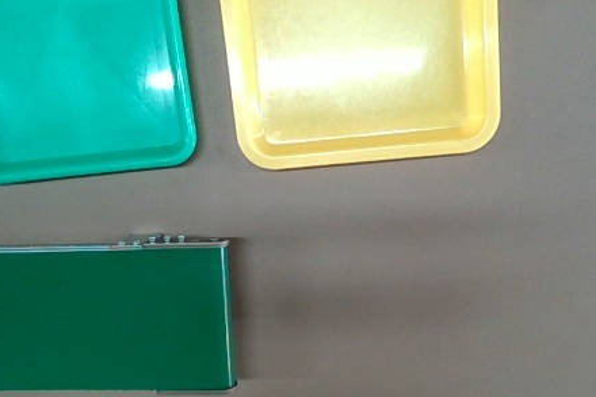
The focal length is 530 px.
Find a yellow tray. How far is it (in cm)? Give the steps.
Pixel: (359, 14)
Edges: (226, 41), (496, 33)
Apparent size = √((496 − 226)² + (41 − 33)²) = 270 px
Actual size ≈ 26.5 cm
Depth = focal length × actual size ÷ apparent size = 530 × 26.5 ÷ 270 = 52.0 cm
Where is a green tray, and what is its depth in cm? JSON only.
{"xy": [52, 6], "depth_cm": 53.1}
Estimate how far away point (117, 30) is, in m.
0.534
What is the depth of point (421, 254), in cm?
57.6
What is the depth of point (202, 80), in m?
0.543
